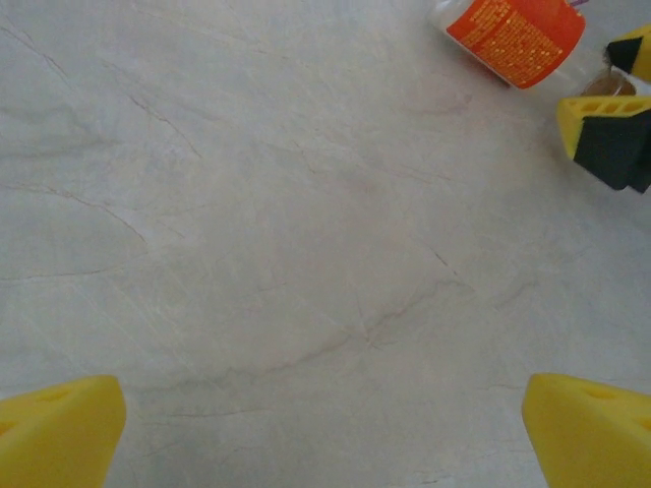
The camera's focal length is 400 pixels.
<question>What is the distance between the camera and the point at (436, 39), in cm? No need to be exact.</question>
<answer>31 cm</answer>
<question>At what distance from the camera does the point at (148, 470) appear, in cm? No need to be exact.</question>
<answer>16 cm</answer>
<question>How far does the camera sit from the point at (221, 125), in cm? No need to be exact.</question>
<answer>22 cm</answer>
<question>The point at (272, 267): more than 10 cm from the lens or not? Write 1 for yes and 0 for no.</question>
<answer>1</answer>
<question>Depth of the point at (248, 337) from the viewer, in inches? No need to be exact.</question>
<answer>7 in</answer>
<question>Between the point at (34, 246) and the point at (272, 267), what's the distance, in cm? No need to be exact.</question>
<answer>11 cm</answer>
